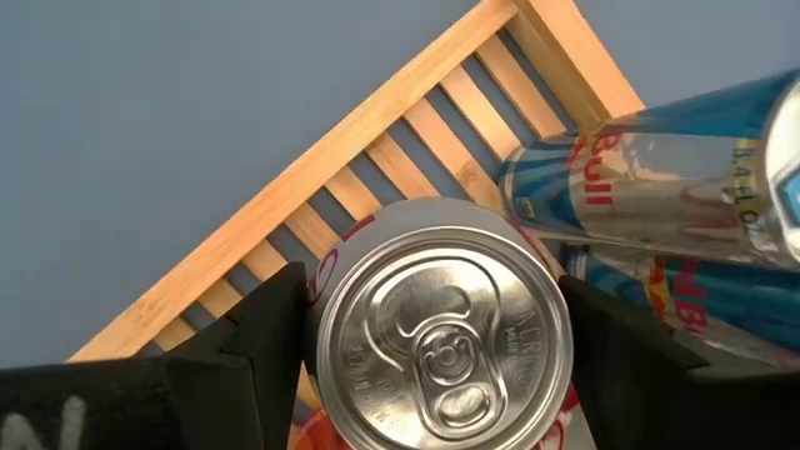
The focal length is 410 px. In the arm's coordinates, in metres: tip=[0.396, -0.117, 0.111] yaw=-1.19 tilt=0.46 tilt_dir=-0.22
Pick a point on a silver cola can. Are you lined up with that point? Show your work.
Silver cola can: at (440, 333)
Where the gripper would land: (445, 297)
Error right in the image ≈ -0.002 m
Error up in the image ≈ -0.009 m
Image right, in the arm's axes = (cos(yaw), sin(yaw)) = (cos(-1.19), sin(-1.19)) = (0.372, -0.928)
Image up, in the arm's axes = (-sin(yaw), cos(yaw)) = (0.928, 0.372)
Move = error right × image right + error up × image up = -0.002 × (0.372, -0.928) + (-0.009) × (0.928, 0.372) = (-0.009, -0.001) m
Target = tip + move = (0.396, -0.117) + (-0.009, -0.001) = (0.387, -0.118) m
Distance to move = √((-0.009)² + (-0.001)²) = 0.009 m
Lined up (within 0.02 m)? 0.009 < 0.02, so yes
